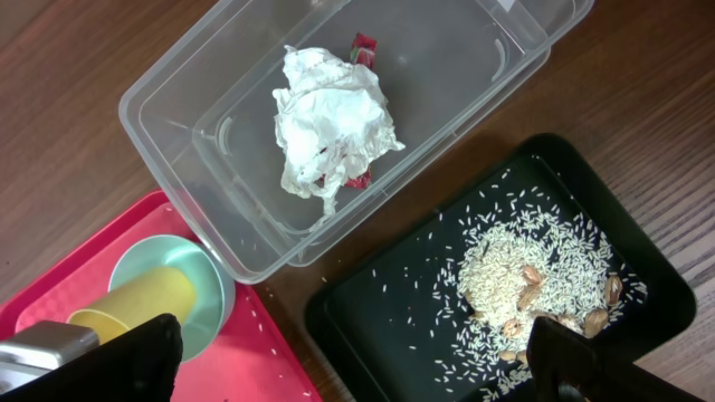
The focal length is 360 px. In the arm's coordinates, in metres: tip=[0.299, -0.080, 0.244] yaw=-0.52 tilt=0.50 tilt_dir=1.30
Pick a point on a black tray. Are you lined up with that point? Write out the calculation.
Black tray: pixel (363, 334)
Where the gripper would land: (391, 250)
Gap right in the picture ≈ -0.026 m
Gap up in the picture ≈ -0.082 m
Picture right, in the arm's axes = (cos(yaw), sin(yaw)) = (cos(-0.52), sin(-0.52)) = (0.868, -0.497)
Picture up, in the arm's axes = (-sin(yaw), cos(yaw)) = (0.497, 0.868)
Move = gap right * picture right + gap up * picture up = -0.026 * (0.868, -0.497) + (-0.082) * (0.497, 0.868) = (-0.063, -0.058) m
Target = tip + move = (0.299, -0.080) + (-0.063, -0.058) = (0.236, -0.138) m
Length of the move = sqrt((-0.063)^2 + (-0.058)^2) = 0.086 m
Lined up (within 0.02 m)? 0.086 >= 0.02, so no
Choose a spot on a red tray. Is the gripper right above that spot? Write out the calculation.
Red tray: pixel (247, 369)
Where the gripper would land: (391, 250)
Gap right in the picture ≈ -0.144 m
Gap up in the picture ≈ -0.123 m
Picture right, in the arm's axes = (cos(yaw), sin(yaw)) = (cos(-0.52), sin(-0.52)) = (0.868, -0.497)
Picture up, in the arm's axes = (-sin(yaw), cos(yaw)) = (0.497, 0.868)
Move = gap right * picture right + gap up * picture up = -0.144 * (0.868, -0.497) + (-0.123) * (0.497, 0.868) = (-0.186, -0.035) m
Target = tip + move = (0.299, -0.080) + (-0.186, -0.035) = (0.113, -0.115) m
Length of the move = sqrt((-0.186)^2 + (-0.035)^2) = 0.189 m
Lined up (within 0.02 m)? 0.189 >= 0.02, so no
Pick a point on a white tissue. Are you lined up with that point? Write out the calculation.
White tissue: pixel (333, 118)
Where the gripper would land: (391, 250)
Gap right in the picture ≈ -0.048 m
Gap up in the picture ≈ 0.116 m
Picture right, in the arm's axes = (cos(yaw), sin(yaw)) = (cos(-0.52), sin(-0.52)) = (0.868, -0.497)
Picture up, in the arm's axes = (-sin(yaw), cos(yaw)) = (0.497, 0.868)
Move = gap right * picture right + gap up * picture up = -0.048 * (0.868, -0.497) + 0.116 * (0.497, 0.868) = (0.016, 0.125) m
Target = tip + move = (0.299, -0.080) + (0.016, 0.125) = (0.315, 0.045) m
Length of the move = sqrt(0.016^2 + 0.125^2) = 0.126 m
Lined up (within 0.02 m)? 0.126 >= 0.02, so no
